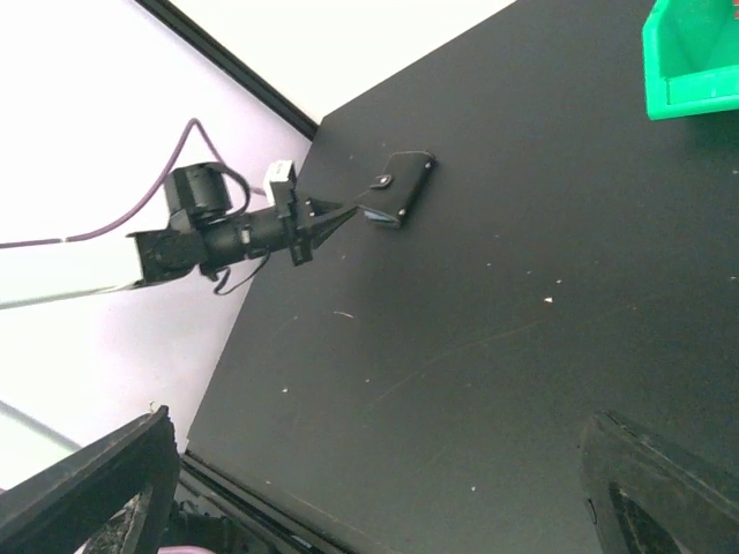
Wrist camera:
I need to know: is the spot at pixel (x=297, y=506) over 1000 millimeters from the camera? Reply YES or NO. NO
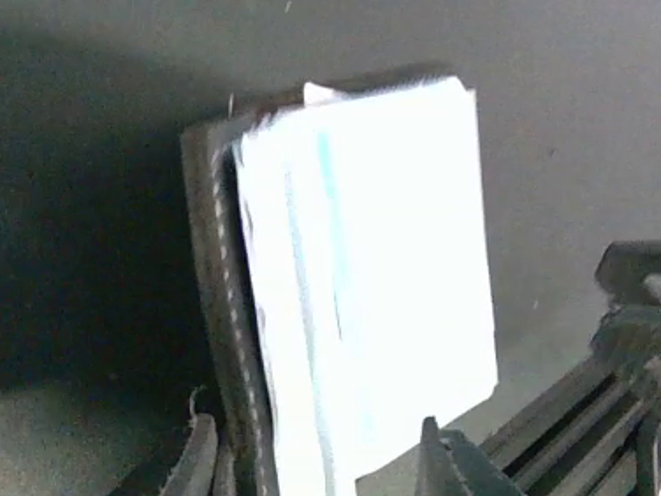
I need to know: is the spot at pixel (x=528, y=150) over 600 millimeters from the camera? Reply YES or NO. NO
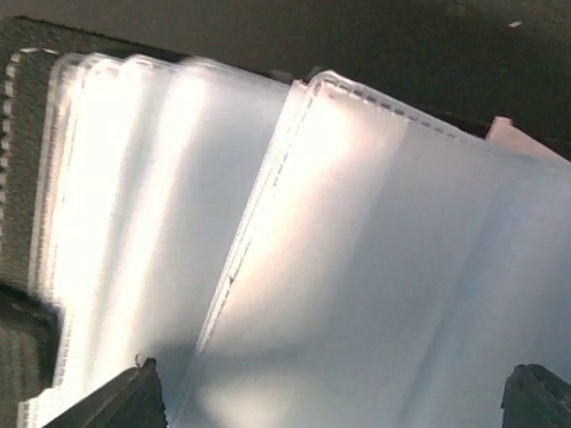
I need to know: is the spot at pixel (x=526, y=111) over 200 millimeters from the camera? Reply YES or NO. NO
